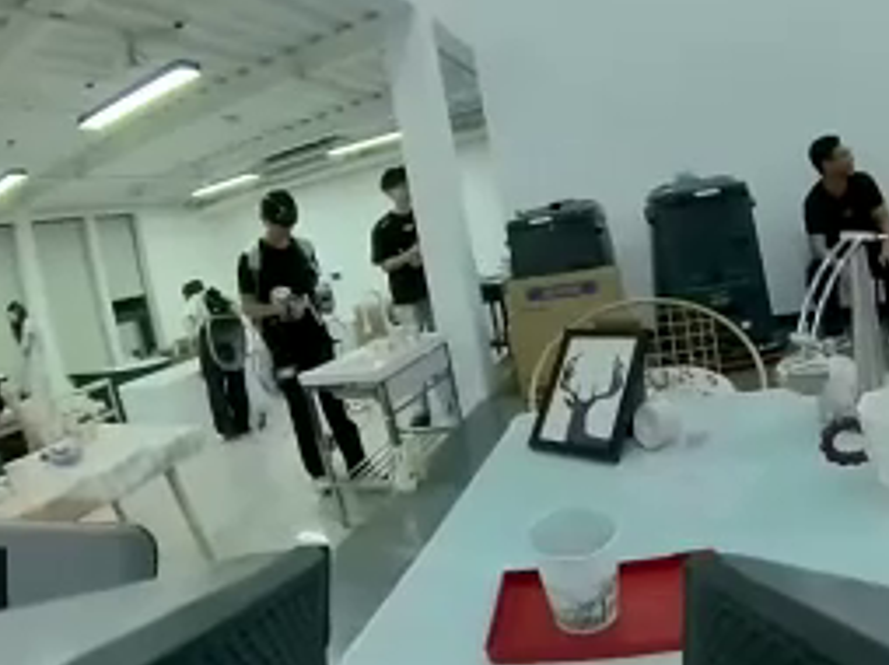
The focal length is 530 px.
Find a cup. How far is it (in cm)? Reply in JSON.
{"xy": [582, 572], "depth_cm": 37.3}
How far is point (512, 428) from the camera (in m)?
0.881
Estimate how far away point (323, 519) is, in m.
2.474
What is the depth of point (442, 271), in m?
3.044
